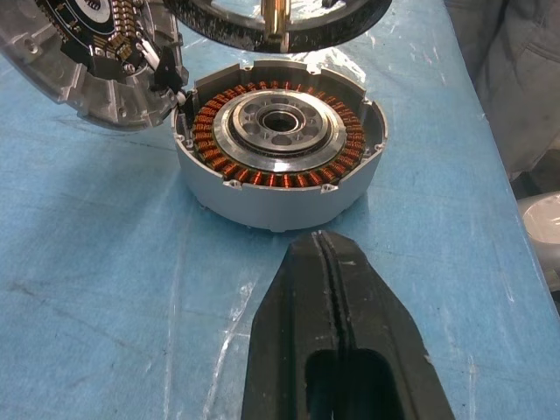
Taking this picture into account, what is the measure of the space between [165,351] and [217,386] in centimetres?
2.1

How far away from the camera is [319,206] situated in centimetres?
13.7

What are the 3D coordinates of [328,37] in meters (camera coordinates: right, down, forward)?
(0.017, -0.063, 0.120)

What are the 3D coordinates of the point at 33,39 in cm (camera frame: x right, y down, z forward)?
(-6.8, -4.9, 9.5)

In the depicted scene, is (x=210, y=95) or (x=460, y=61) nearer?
(x=210, y=95)

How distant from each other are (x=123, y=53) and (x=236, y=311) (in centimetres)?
10.6

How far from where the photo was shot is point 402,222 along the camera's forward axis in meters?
0.16

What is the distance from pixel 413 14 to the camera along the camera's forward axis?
313mm

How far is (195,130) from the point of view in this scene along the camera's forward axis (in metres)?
0.15

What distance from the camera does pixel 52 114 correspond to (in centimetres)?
18.9

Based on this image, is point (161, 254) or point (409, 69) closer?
point (161, 254)

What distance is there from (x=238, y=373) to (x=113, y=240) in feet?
0.24

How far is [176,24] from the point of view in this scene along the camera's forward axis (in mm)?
153

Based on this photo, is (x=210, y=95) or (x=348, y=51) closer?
(x=210, y=95)

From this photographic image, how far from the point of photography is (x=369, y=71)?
24.5 cm

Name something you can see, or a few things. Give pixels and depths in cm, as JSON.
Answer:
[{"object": "motor housing", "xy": [280, 145], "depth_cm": 14.6}]

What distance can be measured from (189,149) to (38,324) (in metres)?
0.08

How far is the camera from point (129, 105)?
0.12m
